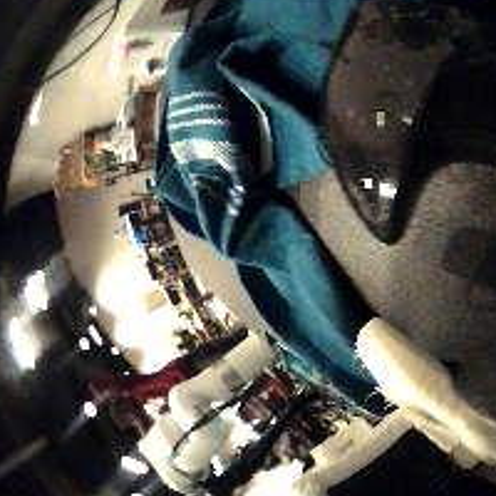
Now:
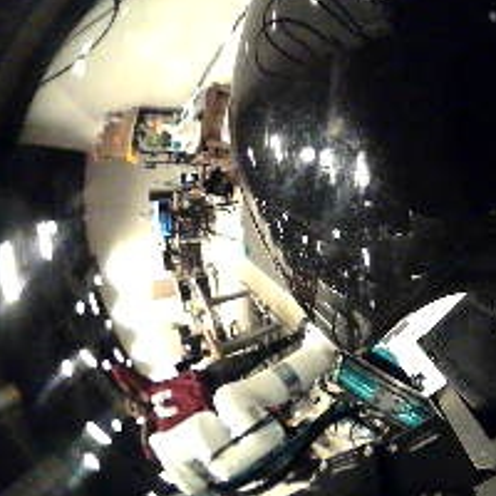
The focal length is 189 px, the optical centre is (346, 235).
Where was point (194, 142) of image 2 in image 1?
[132, 150]
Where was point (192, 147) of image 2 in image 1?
[132, 155]
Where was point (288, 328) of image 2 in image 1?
hidden
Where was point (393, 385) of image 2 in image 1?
hidden
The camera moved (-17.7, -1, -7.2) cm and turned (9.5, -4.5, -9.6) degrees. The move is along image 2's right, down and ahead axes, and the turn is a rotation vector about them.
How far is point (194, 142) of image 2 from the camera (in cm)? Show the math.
In image 1: (132, 150)
Lens distortion: too large to triangulate
Depth by eye ≈ 85.7 cm
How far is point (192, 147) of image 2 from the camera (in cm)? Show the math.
In image 1: (132, 155)
Lens distortion: too large to triangulate
Depth by eye ≈ 87.1 cm
